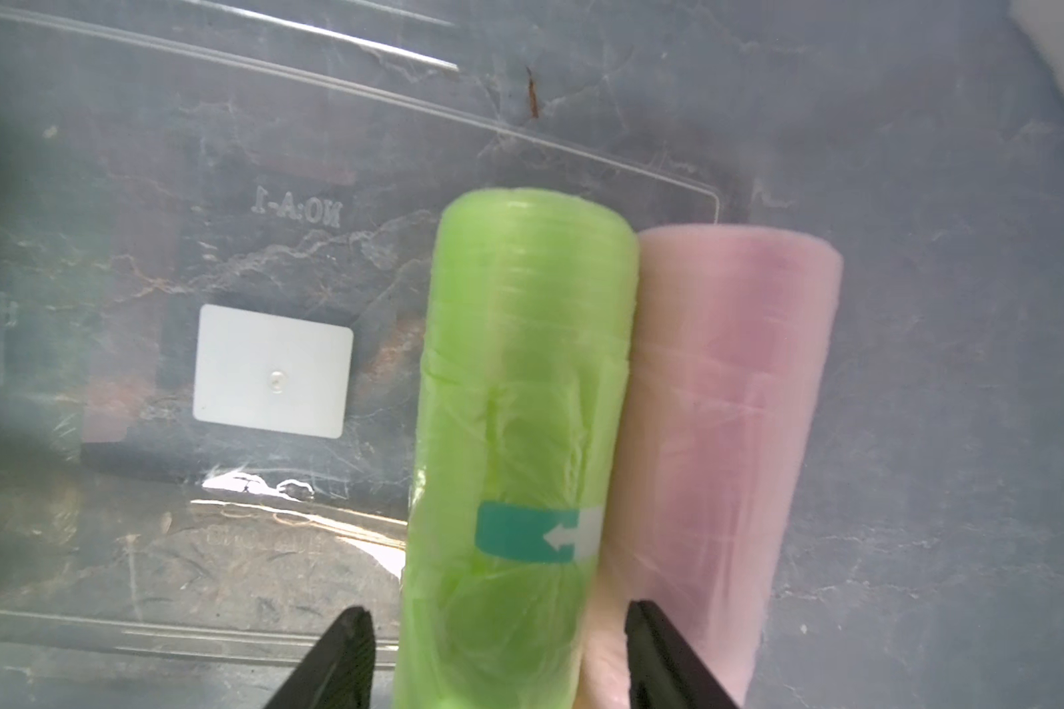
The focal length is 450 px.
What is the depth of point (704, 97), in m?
0.136
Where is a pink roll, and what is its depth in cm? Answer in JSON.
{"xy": [739, 287], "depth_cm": 9.8}
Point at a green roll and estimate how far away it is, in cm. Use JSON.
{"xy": [534, 271], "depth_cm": 8.9}
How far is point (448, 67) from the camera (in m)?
0.126
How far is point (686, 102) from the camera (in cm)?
13.5
